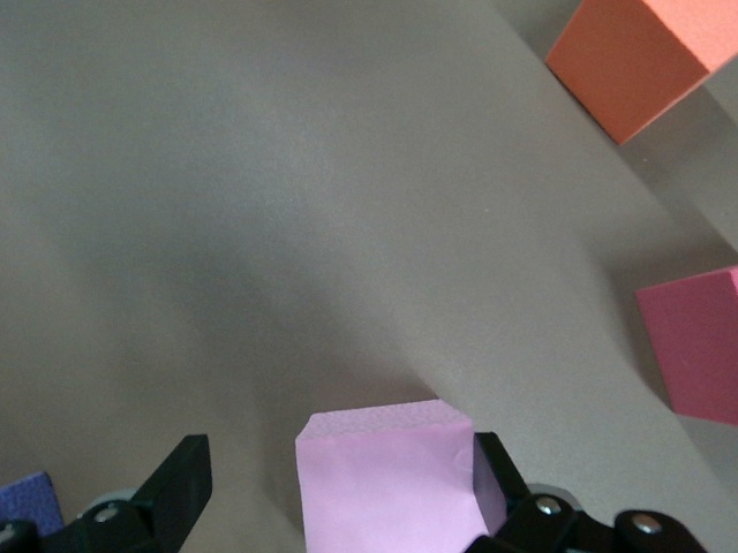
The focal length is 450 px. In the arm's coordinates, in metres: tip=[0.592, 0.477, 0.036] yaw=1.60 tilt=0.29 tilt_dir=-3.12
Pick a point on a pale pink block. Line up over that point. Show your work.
Pale pink block: at (385, 471)
Spot straight below the gripper: (342, 440)
Offset right in the picture ~ 0.015 m
Offset up in the picture ~ -0.006 m
Picture right, in the arm's axes = (cos(yaw), sin(yaw)) = (cos(1.60), sin(1.60)) = (-0.029, 1.000)
Picture up, in the arm's axes = (-sin(yaw), cos(yaw)) = (-1.000, -0.029)
Move = offset right * picture right + offset up * picture up = 0.015 * (-0.029, 1.000) + (-0.006) * (-1.000, -0.029) = (0.006, 0.015) m
New position = tip + move = (0.592, 0.477) + (0.006, 0.015) = (0.598, 0.492) m
Length of the move = sqrt(0.006**2 + 0.015**2) = 0.016 m
Lined up before the move (within 0.02 m)? 0.016 < 0.02, so yes
